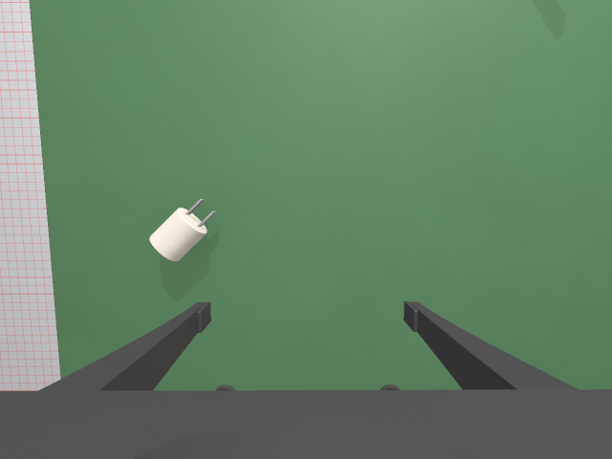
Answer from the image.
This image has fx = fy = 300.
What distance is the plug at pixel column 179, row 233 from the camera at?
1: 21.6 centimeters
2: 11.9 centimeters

1

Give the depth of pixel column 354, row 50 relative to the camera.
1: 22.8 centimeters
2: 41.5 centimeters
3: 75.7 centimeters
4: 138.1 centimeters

1

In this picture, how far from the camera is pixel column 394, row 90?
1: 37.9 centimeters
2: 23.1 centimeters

2

